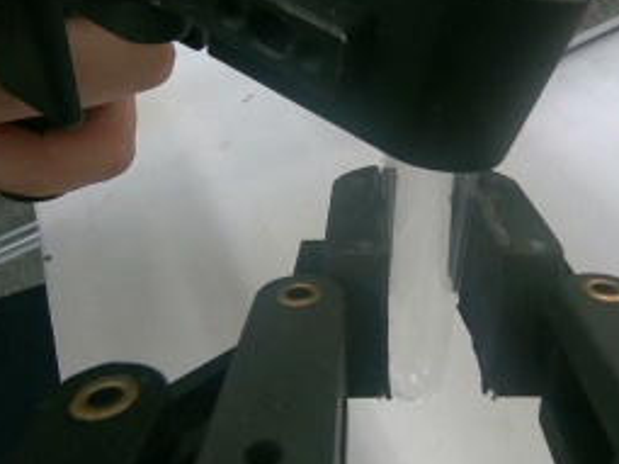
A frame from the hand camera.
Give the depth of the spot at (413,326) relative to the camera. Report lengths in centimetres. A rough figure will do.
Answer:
About 10 centimetres from the camera.
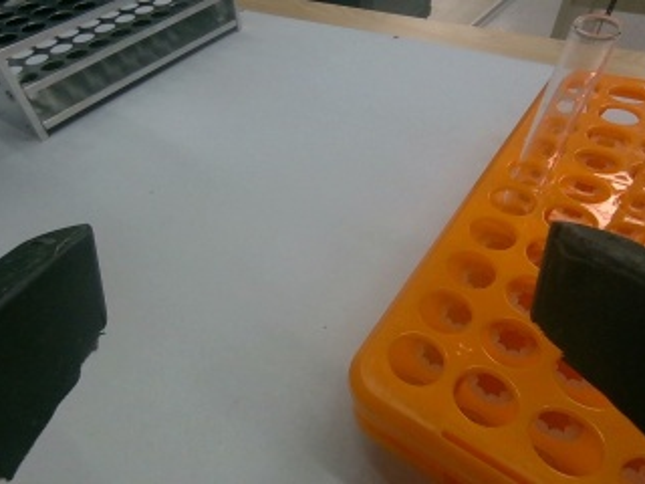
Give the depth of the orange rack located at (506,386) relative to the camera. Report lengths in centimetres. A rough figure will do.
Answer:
About 14 centimetres from the camera.
